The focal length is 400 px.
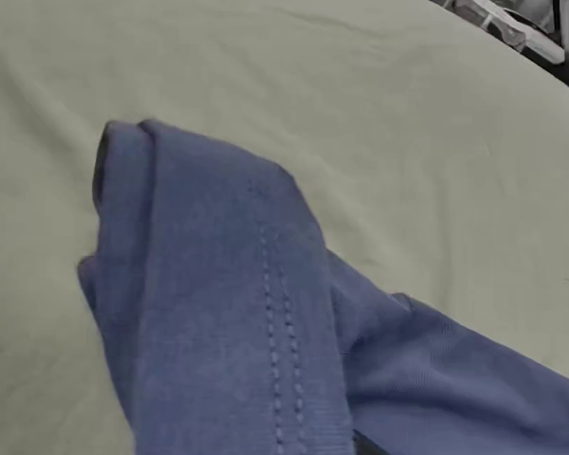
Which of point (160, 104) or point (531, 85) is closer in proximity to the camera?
point (160, 104)

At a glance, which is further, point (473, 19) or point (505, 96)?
point (473, 19)

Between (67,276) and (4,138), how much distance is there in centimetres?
12.0

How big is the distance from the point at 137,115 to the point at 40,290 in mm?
146

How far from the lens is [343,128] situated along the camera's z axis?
1.066ft

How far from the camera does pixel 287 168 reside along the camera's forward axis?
27.5 cm

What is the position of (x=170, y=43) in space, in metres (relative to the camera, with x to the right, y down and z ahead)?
(-0.106, -0.172, 0.335)

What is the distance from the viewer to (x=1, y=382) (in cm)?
14.3

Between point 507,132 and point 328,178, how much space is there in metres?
0.307

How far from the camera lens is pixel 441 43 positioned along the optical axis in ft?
1.895

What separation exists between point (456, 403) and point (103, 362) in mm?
174

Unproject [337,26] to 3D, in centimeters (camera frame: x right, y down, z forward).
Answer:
(7.0, -26.2, 47.1)

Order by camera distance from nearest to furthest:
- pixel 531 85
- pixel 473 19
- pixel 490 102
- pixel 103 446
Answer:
1. pixel 103 446
2. pixel 490 102
3. pixel 531 85
4. pixel 473 19

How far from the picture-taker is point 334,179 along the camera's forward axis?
283 mm

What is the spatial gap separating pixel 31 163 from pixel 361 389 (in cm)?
22.9

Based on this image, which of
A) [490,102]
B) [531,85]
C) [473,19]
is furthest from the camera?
[473,19]

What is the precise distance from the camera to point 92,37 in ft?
1.022

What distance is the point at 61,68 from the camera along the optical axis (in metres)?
0.274

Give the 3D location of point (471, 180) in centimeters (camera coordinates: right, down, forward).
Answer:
(17.4, -4.3, 34.1)

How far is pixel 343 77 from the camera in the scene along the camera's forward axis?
1.251ft

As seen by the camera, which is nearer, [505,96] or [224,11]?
[224,11]

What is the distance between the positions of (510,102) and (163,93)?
19.68 inches

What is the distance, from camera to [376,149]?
1.052 ft
